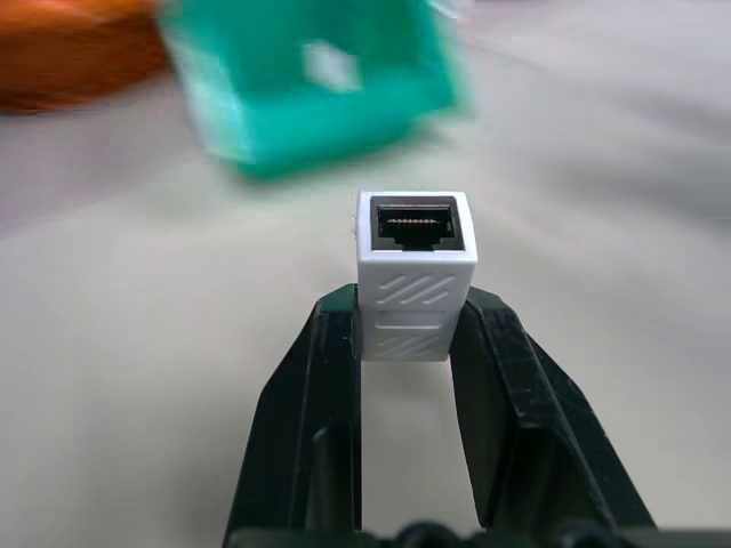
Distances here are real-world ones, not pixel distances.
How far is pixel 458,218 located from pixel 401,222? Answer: 1.1 cm
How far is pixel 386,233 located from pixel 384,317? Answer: 1.7 cm
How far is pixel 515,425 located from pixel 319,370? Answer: 2.9 cm
